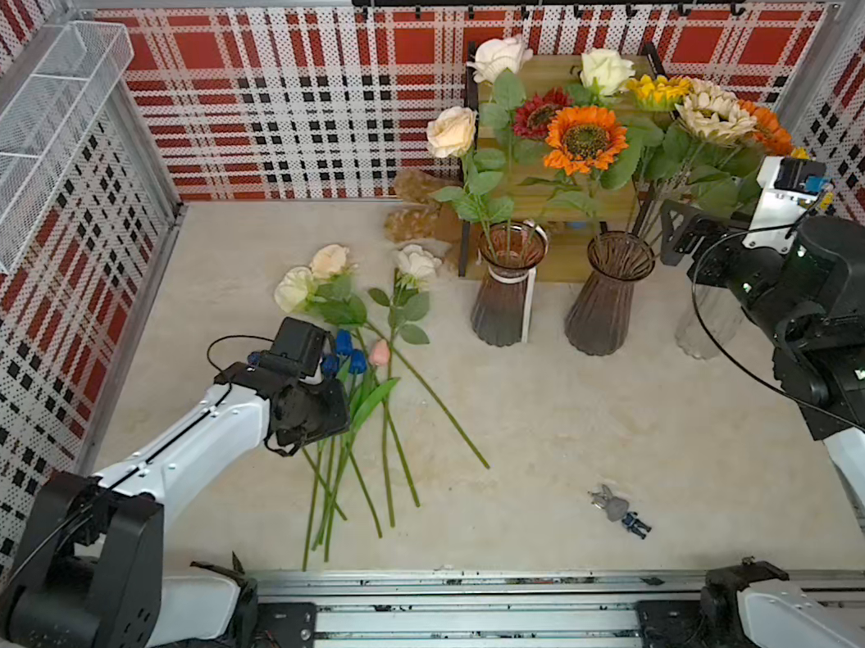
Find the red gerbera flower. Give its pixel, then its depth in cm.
(531, 115), 79.2 cm
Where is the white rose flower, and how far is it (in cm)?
(606, 71), 80.1 cm
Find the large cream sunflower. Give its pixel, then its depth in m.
(710, 108), 0.756 m
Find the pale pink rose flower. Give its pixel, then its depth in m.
(501, 60), 0.796 m
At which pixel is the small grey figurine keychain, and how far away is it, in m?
(616, 507), 0.835 m
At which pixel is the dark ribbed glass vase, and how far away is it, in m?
(598, 322), 0.957 m
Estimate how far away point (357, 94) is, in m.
1.099
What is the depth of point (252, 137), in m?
1.171
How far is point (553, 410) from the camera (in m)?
0.954
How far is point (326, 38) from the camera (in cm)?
100.2
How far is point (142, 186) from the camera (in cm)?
118.5
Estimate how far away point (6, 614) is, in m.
0.424
